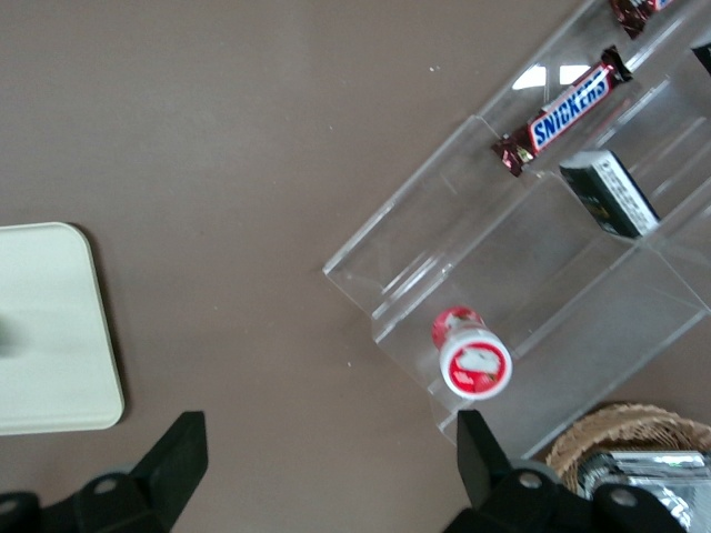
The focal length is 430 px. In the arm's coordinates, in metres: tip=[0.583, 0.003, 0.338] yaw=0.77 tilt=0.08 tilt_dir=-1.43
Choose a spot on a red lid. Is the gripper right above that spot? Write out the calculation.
Red lid: pixel (476, 363)
Where the gripper would land: (367, 256)
Gap right in the image ≈ 0.091 m
Gap up in the image ≈ -0.059 m
Image right, in the arm's axes = (cos(yaw), sin(yaw)) = (cos(0.77), sin(0.77)) = (0.718, 0.696)
Image up, in the arm's axes = (-sin(yaw), cos(yaw)) = (-0.696, 0.718)
Move = gap right · image right + gap up · image up = 0.091 · (0.718, 0.696) + (-0.059) · (-0.696, 0.718) = (0.106, 0.021) m
New position = tip + move = (0.583, 0.003) + (0.106, 0.021) = (0.689, 0.024) m
Length of the move = √(0.106² + 0.021²) = 0.108 m
Lined up (within 0.02 m)? 0.108 ≥ 0.02, so no
